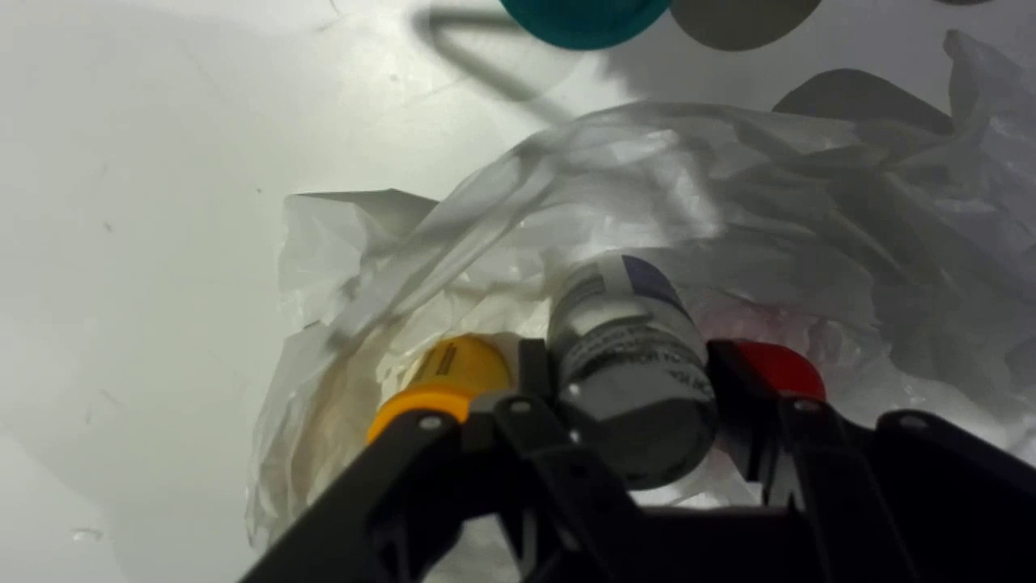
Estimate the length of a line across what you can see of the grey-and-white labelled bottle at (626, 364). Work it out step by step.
Real span ≈ 6.7 cm
Endpoints: (573, 274), (689, 471)
Span in the image = √((689 - 573)² + (471 - 274)²) = 229 px
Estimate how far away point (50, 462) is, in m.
0.29
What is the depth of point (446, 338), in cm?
24.0
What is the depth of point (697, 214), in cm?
21.5
